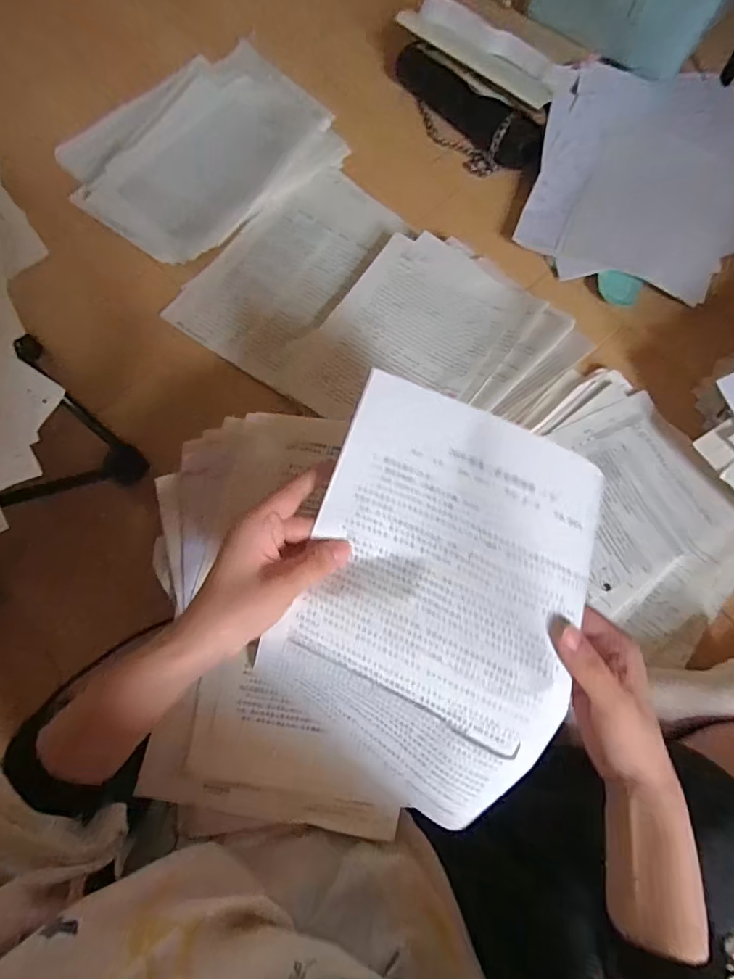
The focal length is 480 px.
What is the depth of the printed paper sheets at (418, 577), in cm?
31.6
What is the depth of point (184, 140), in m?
0.676
